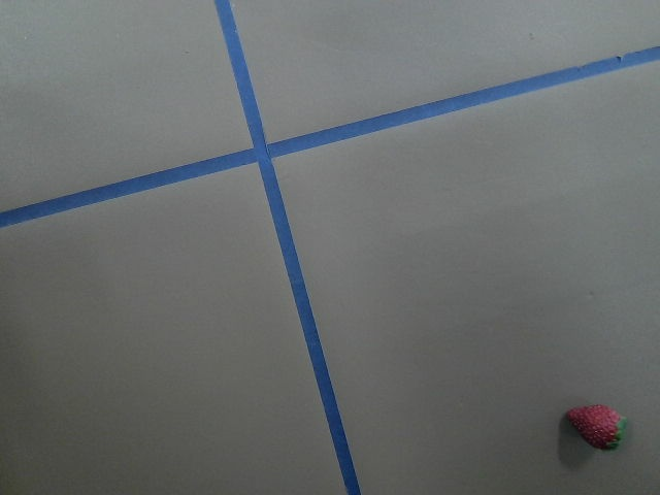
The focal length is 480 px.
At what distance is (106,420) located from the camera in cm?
34.0

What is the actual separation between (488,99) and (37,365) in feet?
1.211

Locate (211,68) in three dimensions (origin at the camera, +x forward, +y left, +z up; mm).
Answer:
(331, 82, 125)

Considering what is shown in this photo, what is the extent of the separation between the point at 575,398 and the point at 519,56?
25.4cm

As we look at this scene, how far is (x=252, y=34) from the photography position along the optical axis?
1.085ft

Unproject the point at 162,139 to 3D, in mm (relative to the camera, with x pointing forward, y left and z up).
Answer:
(331, 116, 76)

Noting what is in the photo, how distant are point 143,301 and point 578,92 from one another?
1.127ft

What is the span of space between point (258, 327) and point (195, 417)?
0.258 feet

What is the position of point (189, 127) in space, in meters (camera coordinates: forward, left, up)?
(0.332, 0.098, 0.085)

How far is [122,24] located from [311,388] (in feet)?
0.936

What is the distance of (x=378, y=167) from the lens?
34.0cm

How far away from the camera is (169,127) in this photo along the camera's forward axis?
0.331 meters

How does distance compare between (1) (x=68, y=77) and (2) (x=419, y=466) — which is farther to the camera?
(2) (x=419, y=466)

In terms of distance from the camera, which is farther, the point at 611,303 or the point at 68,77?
the point at 611,303

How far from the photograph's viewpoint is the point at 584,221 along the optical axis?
1.147 ft

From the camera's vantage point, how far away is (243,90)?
1.091 ft

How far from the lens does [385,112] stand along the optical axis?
33.8cm

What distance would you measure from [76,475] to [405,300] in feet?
0.874

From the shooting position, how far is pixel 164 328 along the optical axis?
13.32 inches

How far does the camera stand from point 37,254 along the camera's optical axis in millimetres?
331
